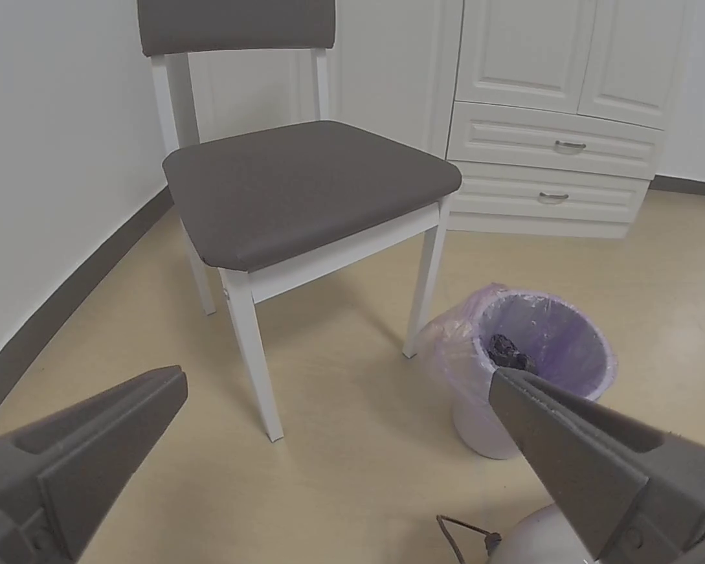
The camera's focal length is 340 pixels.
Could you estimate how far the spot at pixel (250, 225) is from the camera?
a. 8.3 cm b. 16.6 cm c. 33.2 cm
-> c.
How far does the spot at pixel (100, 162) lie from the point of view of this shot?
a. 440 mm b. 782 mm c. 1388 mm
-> b.
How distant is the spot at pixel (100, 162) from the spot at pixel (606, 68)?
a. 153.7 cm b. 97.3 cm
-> a.
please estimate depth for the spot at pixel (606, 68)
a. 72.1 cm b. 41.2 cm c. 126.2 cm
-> a.
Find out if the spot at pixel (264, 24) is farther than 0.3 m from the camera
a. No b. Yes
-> b.
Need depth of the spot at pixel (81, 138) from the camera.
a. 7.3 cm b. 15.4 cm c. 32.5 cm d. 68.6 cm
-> d.
